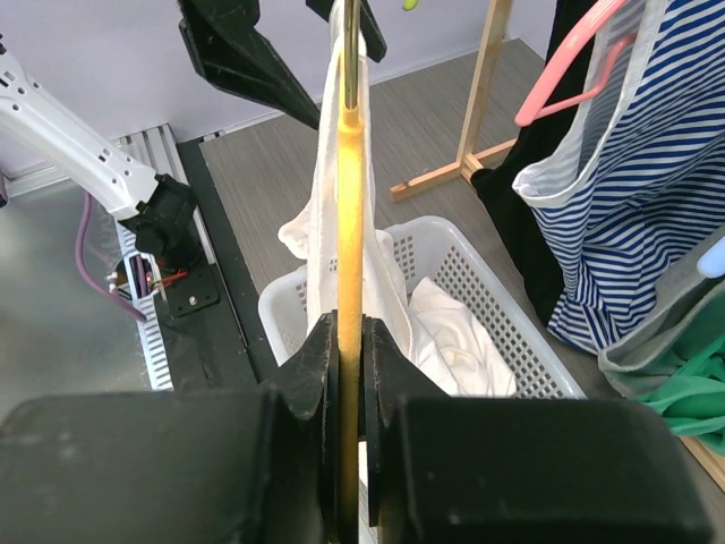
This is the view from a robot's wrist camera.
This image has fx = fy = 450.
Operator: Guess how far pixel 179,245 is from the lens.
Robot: Maybe 60.1 cm.
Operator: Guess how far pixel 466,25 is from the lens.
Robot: Maybe 94.6 cm.
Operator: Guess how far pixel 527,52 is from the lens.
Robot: Maybe 91.7 cm.
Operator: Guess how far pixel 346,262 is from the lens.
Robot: Maybe 10.5 cm.
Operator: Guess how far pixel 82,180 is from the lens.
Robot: Maybe 49.7 cm.
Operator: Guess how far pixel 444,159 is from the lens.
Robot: Maybe 76.5 cm.
